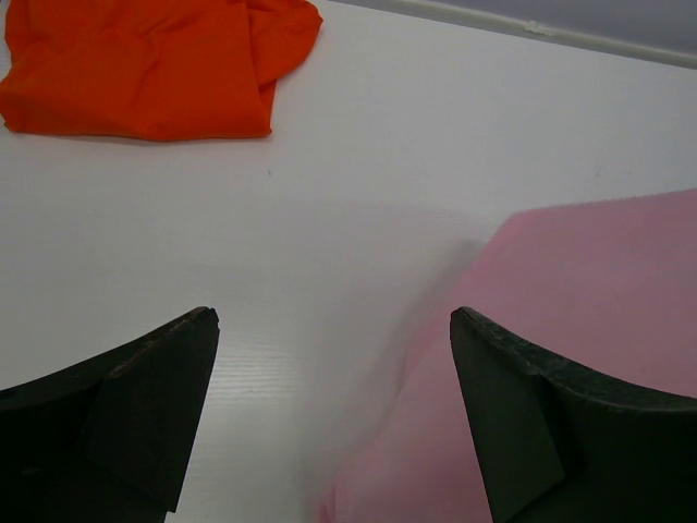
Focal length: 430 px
gripper tip distance to the orange t-shirt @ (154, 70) (m): 0.358
